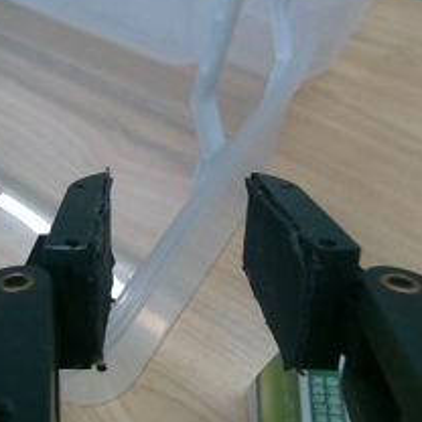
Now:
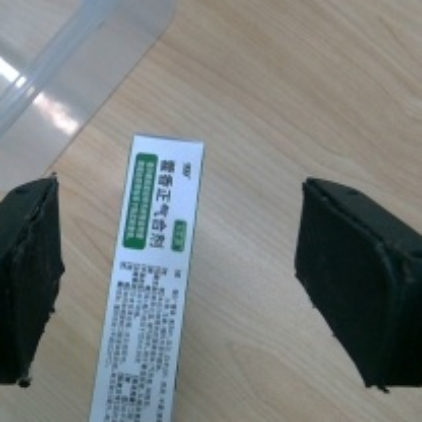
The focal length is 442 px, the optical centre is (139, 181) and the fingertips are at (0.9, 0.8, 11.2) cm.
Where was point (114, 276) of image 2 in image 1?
out of view
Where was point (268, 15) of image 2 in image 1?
[372, 169]
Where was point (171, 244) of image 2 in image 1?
out of view
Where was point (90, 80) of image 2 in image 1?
[193, 262]
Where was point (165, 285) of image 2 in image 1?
out of view
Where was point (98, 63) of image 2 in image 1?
[203, 239]
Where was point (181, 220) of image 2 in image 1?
out of view
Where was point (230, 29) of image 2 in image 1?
[332, 187]
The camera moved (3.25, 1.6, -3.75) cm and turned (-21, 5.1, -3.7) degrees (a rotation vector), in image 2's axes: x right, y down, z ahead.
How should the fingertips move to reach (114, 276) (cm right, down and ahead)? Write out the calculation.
In image 1: out of view, so can't triangulate
Depth: about 15.5 cm
Right of the camera = (x - centre x) * depth / focal length = (114 - 139) * 15.5 / 442 = -0.9 cm
Down from the camera = (y - centre y) * depth / focal length = (276 - 181) * 15.5 / 442 = 3.3 cm
From the fingertips = (right, down, depth) - fingertips = (-0.9, 3.3, 15.5) - (0.9, 0.8, 11.2) = (-1.8, 2.5, 4.3) cm
Between the fingers? no
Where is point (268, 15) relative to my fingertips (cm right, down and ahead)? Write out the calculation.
In image 1: (372, 169)
Lens distortion: small
Corrected for the turn = (372, 169) rotated by (21, -5.1, 3.7) degrees = (344, 17)
Shift in x = 344 - 268 = 76 px
Pixels from centre = 344 - 139 = 205 px
Depth = (focal length * move right - pixels from centre * move ahead) / shift = (442 * 3.25 - 205 * (-3.75)) / 76 = (1436.5 - (-768.75)) / 76 = 2205.25 / 76 = 29.0 cm
Right of the camera: about 8.5 cm
Down from the camera: about -11.1 cm
From the fingertips = (right, down, depth) - fingertips = (8.5, -11.1, 29.0) - (0.9, 0.8, 11.2) = (7.6, -11.9, 17.8) cm
Between the fingers? no
